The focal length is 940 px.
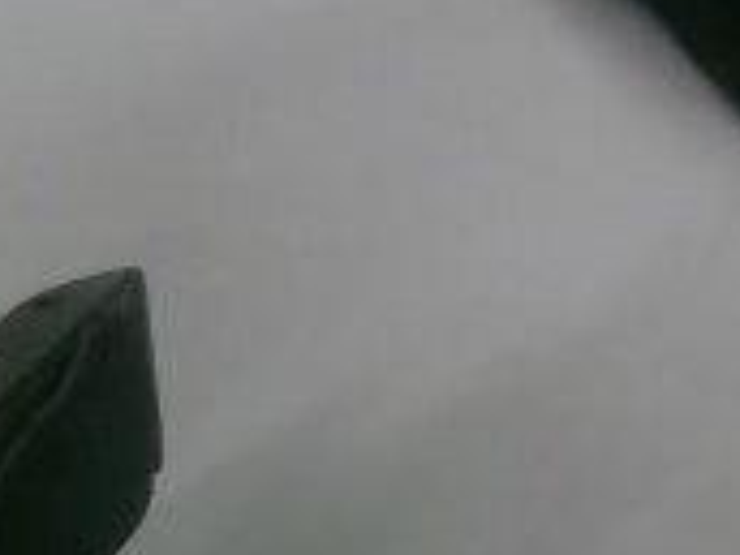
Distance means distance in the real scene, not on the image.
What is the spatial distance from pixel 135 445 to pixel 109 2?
10.5 centimetres

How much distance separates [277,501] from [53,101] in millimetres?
78

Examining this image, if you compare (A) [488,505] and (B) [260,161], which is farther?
(B) [260,161]

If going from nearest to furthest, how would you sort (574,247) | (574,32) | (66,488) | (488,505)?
(66,488) < (488,505) < (574,247) < (574,32)

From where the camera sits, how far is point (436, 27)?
171 millimetres

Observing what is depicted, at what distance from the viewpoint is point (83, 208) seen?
0.486 feet

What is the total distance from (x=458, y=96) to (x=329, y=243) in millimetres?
38

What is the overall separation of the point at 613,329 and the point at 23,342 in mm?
90

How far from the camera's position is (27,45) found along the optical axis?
0.16 m

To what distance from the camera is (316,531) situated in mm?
125

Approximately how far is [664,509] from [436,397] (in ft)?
0.12

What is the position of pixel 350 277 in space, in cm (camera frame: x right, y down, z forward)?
(-0.3, 0.0, 14.4)

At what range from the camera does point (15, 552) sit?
7.1 centimetres

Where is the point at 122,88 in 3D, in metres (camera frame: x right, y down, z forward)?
(-0.041, -0.032, 0.160)

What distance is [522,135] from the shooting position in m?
0.16

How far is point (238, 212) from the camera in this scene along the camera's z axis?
149 millimetres

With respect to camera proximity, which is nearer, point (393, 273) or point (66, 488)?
point (66, 488)

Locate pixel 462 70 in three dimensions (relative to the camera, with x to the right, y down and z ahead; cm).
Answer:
(1.7, -3.7, 16.6)

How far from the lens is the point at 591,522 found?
127 millimetres

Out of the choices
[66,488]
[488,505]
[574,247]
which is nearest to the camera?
[66,488]

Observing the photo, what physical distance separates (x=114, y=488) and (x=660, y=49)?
0.13m

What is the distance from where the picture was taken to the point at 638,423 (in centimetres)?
13.4

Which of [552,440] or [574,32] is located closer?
[552,440]
